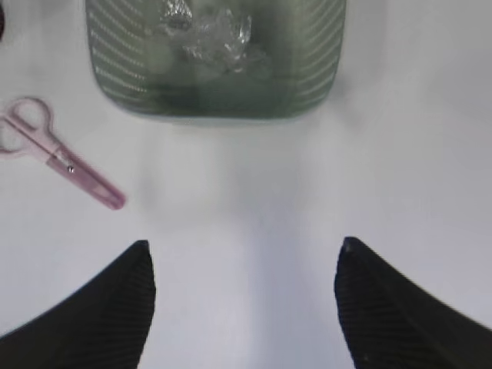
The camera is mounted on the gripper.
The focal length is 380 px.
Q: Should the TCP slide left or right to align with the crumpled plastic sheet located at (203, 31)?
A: Left.
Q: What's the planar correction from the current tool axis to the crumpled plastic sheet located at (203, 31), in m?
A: Left 0.029 m; up 0.048 m.
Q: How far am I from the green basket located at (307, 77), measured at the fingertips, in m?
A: About 0.192 m.
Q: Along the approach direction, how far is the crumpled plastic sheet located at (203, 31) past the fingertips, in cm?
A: About 23.2 cm.
